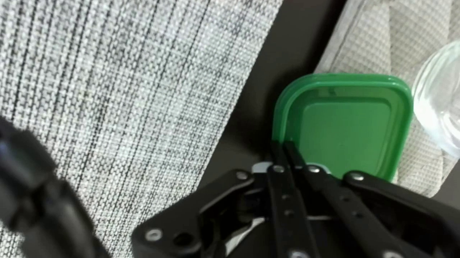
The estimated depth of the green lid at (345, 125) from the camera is 16.6 cm.
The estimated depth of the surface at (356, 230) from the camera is 8.0 cm.
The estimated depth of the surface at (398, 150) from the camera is 17.1 cm.
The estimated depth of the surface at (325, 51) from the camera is 15.4 cm.
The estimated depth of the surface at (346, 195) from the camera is 10.0 cm.
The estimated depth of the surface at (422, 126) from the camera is 18.8 cm.
